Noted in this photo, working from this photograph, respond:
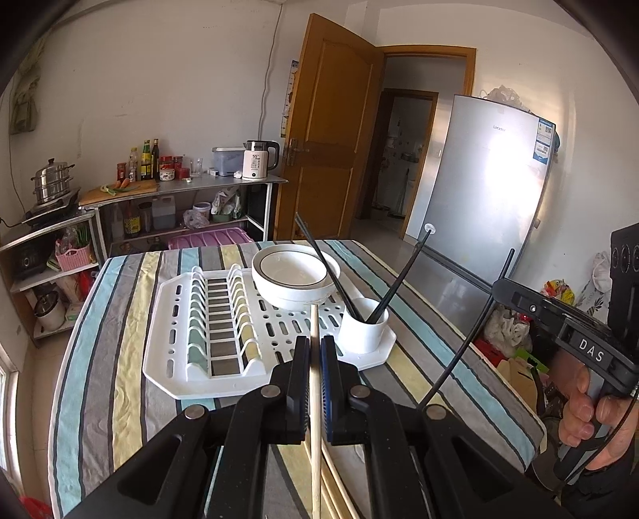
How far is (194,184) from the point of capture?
114.8 centimetres

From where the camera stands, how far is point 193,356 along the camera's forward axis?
282mm

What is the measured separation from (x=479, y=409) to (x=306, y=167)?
1.63 metres

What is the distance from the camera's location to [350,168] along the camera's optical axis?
5.944 feet

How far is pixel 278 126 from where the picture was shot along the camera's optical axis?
5.264ft

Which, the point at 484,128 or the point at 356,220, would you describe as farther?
the point at 356,220

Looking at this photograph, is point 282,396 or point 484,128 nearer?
point 282,396

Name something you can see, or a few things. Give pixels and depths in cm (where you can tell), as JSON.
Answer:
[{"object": "white drying rack", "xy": [180, 351], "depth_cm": 30.4}, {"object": "pale wooden chopstick", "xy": [314, 419]}, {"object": "white cup", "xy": [364, 331], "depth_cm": 34.3}, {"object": "grey fridge", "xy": [479, 192], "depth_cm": 80.6}, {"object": "kettle", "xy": [258, 160], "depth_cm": 123.1}]

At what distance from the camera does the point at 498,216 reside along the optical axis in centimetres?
76.7

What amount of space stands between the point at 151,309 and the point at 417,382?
1.548 feet

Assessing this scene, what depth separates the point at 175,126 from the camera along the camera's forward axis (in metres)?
1.14

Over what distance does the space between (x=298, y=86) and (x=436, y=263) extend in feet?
4.29

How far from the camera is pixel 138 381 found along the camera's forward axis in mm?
250

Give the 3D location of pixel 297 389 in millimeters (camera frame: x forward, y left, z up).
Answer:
(81, 7, -39)

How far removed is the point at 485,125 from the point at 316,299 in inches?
39.45

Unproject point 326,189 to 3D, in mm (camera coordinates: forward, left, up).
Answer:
(1779, -70, 680)

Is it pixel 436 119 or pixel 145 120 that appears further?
pixel 436 119

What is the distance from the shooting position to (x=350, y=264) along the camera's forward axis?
638 mm
